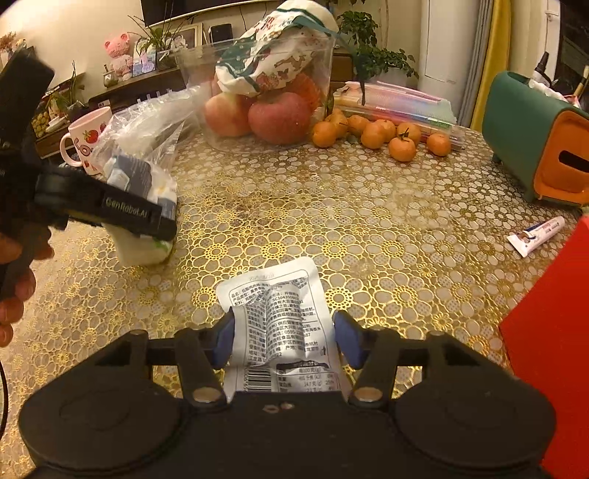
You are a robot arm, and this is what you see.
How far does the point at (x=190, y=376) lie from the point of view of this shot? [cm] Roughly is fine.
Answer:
Close to 6 centimetres.
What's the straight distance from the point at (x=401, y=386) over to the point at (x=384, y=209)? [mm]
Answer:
Approximately 163 millimetres.
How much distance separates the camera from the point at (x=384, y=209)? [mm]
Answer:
That's 246 millimetres.
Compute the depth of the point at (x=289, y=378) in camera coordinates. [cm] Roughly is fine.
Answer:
It's roughly 11 centimetres from the lens.
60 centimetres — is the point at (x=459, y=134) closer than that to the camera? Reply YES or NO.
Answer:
YES
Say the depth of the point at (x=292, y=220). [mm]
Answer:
243 millimetres from the camera.
